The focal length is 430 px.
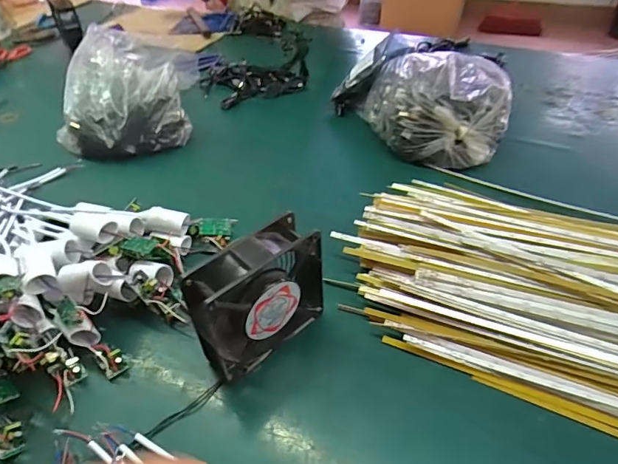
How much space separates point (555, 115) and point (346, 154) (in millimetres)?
366

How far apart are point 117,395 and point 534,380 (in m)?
0.372

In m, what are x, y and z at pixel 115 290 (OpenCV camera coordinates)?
(-0.194, 0.058, 0.424)

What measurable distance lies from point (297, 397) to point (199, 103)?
23.04 inches

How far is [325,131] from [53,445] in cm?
57.2

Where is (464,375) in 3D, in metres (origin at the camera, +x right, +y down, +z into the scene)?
(0.140, 0.129, 0.393)

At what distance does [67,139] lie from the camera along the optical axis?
67.7 centimetres

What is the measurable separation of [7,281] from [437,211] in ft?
1.414

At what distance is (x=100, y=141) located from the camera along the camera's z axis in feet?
2.135

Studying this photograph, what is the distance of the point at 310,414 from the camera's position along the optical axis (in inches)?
16.44

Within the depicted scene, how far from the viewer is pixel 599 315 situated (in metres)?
0.393

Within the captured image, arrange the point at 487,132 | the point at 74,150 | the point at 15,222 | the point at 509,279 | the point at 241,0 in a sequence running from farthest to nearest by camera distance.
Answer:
the point at 241,0 → the point at 74,150 → the point at 487,132 → the point at 15,222 → the point at 509,279

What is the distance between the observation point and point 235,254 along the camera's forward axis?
1.136ft

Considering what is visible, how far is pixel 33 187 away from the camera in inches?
24.42

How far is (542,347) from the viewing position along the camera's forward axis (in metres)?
0.391

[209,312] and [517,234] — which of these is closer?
[209,312]

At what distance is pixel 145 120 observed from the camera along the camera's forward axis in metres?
0.650

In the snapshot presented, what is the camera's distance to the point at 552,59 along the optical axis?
0.876 metres

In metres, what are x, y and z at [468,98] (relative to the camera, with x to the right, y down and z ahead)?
(0.212, -0.178, 0.582)

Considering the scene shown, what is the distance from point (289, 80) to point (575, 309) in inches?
24.27

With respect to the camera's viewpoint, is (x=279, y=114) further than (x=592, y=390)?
Yes

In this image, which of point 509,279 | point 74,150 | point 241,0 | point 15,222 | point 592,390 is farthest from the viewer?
point 241,0
